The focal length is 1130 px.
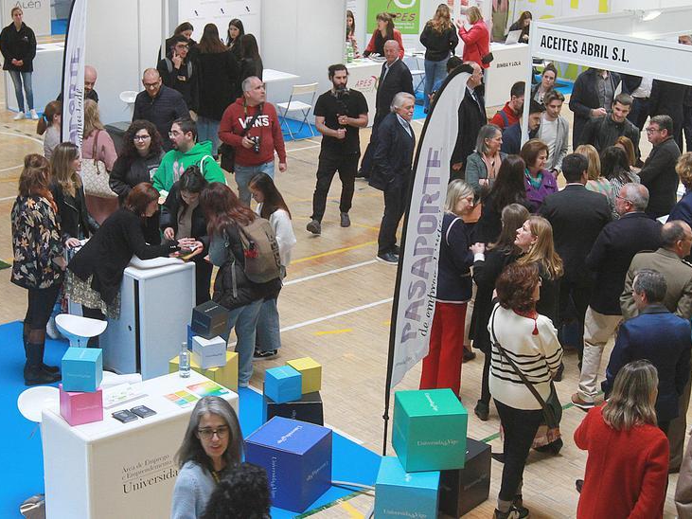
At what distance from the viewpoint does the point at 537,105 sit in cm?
934

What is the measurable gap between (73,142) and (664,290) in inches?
171

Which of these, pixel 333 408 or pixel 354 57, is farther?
pixel 354 57

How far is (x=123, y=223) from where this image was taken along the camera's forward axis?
22.7 feet

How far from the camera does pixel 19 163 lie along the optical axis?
12.5 metres

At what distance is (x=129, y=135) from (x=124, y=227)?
1.65m

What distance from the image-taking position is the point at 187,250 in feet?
23.8

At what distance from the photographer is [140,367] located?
723cm

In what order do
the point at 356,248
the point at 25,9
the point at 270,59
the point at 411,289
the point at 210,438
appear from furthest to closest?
the point at 25,9 → the point at 270,59 → the point at 356,248 → the point at 411,289 → the point at 210,438

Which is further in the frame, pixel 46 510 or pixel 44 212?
pixel 44 212

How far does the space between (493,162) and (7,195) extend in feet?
17.8

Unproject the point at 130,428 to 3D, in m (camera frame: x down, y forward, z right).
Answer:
(0.78, 5.21, -0.99)

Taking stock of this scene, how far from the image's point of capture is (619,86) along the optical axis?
41.1 ft

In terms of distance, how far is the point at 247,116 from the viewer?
9485 millimetres

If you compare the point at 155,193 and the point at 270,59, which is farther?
the point at 270,59

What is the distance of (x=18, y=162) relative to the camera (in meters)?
12.6

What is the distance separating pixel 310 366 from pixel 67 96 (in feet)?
9.26

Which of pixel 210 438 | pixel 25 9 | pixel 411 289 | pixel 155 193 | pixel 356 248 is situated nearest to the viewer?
pixel 210 438

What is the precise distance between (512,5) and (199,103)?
30.5 feet

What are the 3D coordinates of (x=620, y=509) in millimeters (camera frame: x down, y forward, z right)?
(1032, 4661, 1136)

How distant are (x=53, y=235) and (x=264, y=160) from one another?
2.95 meters

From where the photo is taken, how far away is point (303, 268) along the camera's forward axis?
9535 millimetres

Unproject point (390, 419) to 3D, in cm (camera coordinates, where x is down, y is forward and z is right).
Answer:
(96, 681, 27)
